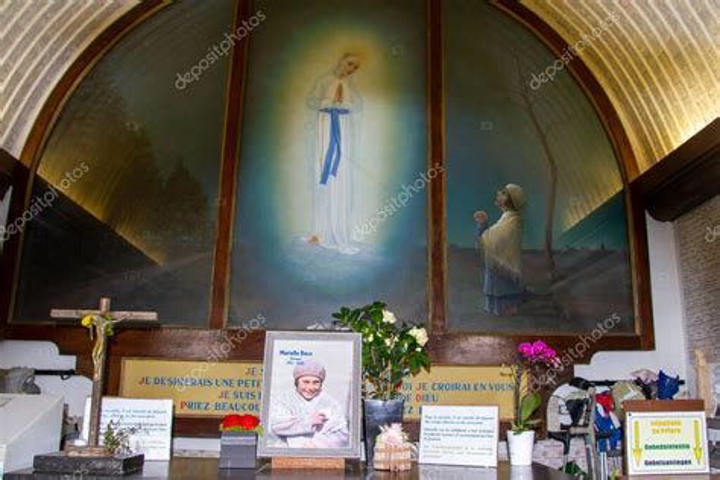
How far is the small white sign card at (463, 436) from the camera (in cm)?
324.4
